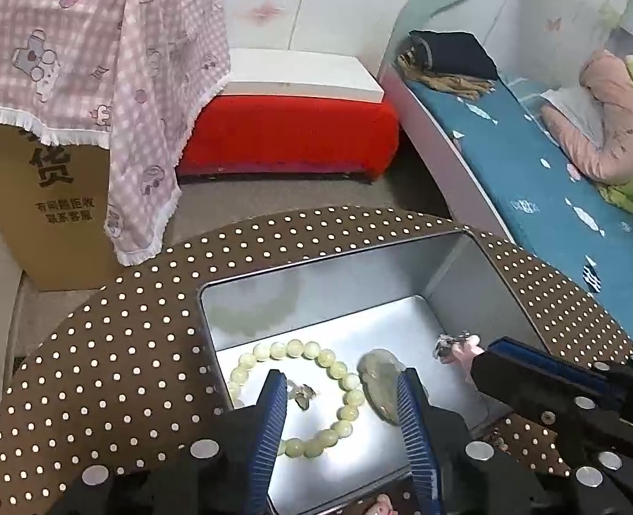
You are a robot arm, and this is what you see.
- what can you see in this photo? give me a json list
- ["metal tray", "beaded bracelet", "greenish stone pendant", "small pink and silver item", "cardboard box", "pink patterned cloth", "red covered bench", "bed with blue sheet", "folded dark clothes", "gripper jaws"]
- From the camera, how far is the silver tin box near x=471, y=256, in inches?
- 7.6 in
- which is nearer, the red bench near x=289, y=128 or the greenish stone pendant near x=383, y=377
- the greenish stone pendant
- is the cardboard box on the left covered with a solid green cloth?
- no, the cloth is pink and patterned
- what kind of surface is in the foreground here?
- it's a rounded table with a brown, white-dotted cover, in what looks like a bedroom.
